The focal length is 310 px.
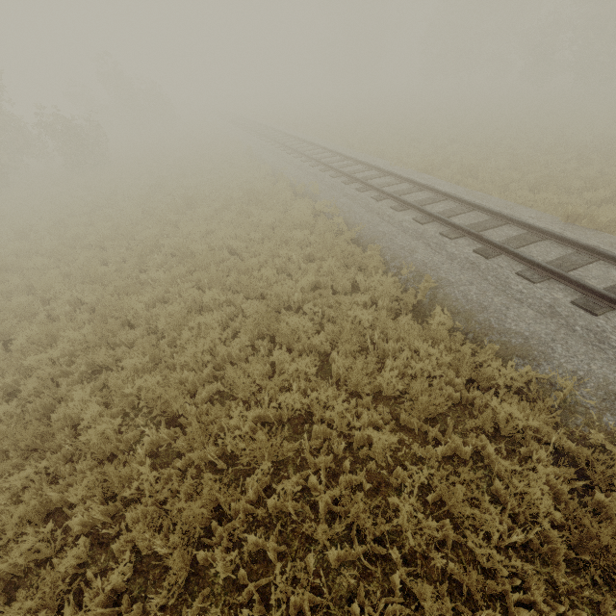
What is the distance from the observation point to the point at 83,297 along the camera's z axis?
8266mm

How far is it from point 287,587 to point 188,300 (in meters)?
5.98

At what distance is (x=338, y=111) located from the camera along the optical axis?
3488cm

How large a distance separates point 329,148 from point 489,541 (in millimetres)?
18478

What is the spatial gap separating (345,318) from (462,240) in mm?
4318

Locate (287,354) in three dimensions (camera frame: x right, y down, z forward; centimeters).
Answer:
(-40, 89, 589)

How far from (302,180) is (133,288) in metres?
9.55

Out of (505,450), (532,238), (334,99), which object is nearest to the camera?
(505,450)

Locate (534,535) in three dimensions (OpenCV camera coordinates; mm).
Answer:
(2612, 2623, 3549)

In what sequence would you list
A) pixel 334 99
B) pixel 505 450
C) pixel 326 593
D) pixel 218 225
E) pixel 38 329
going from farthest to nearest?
pixel 334 99
pixel 218 225
pixel 38 329
pixel 505 450
pixel 326 593

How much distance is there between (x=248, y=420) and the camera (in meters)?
4.93

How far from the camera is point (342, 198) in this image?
12.1 m

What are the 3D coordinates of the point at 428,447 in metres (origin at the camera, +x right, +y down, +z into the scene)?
(1.79, 2.06, 4.56)

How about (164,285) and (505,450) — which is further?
(164,285)

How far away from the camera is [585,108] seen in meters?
22.9

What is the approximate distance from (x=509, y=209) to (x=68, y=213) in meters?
18.1

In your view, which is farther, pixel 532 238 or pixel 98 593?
pixel 532 238

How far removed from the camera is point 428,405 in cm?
476

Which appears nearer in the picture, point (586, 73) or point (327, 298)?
point (327, 298)

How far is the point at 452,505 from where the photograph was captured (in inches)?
155

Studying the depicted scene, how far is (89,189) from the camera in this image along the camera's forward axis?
17109 millimetres
